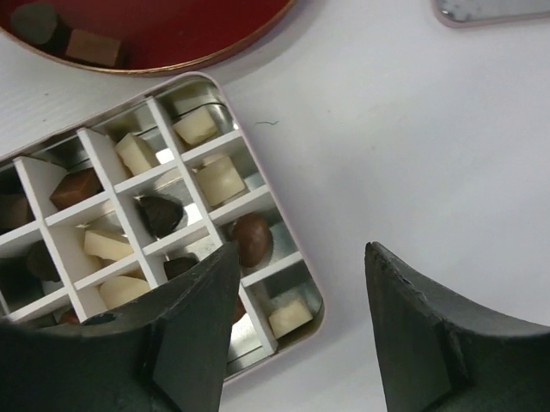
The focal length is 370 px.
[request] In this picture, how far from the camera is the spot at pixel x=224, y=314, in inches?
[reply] It's roughly 4.8 in from the lens.
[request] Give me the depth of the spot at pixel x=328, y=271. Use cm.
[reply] Estimated at 27.3 cm.
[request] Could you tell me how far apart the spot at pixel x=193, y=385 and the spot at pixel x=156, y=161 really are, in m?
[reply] Close to 0.209 m.
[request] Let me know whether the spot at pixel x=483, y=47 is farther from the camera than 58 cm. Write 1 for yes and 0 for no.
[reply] 0
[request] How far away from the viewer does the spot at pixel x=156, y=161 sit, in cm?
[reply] 27.4 cm or so.
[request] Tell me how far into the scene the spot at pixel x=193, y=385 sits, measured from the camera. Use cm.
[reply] I'd estimate 9.0 cm.
